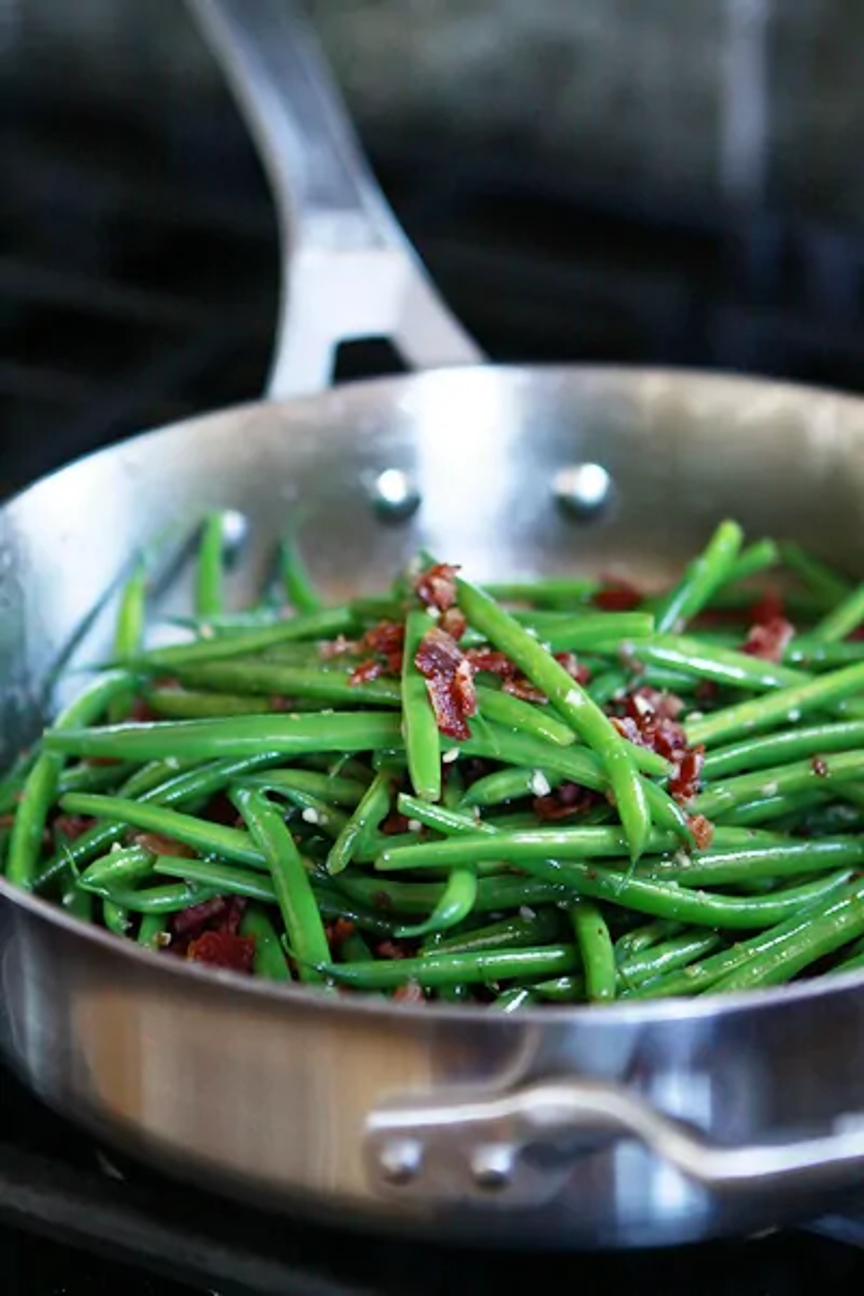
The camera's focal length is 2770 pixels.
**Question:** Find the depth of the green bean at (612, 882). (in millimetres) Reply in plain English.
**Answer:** In camera coordinates, the green bean at (612, 882) has a depth of 665 millimeters.

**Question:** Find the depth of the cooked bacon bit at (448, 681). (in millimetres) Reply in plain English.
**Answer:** In camera coordinates, the cooked bacon bit at (448, 681) has a depth of 697 millimeters.

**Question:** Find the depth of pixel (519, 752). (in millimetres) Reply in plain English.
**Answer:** In camera coordinates, pixel (519, 752) has a depth of 684 millimeters.

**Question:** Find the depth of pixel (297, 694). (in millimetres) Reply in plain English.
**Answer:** In camera coordinates, pixel (297, 694) has a depth of 732 millimeters.

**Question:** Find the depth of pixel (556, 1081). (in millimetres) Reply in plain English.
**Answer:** In camera coordinates, pixel (556, 1081) has a depth of 575 millimeters.

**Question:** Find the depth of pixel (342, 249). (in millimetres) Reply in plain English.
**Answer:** In camera coordinates, pixel (342, 249) has a depth of 879 millimeters.

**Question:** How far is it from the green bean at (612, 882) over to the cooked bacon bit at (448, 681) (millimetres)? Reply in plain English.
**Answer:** The green bean at (612, 882) and the cooked bacon bit at (448, 681) sit about 70 millimeters from each other.

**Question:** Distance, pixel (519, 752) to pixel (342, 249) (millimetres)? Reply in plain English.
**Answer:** The distance from pixel (519, 752) to pixel (342, 249) is 252 millimeters.

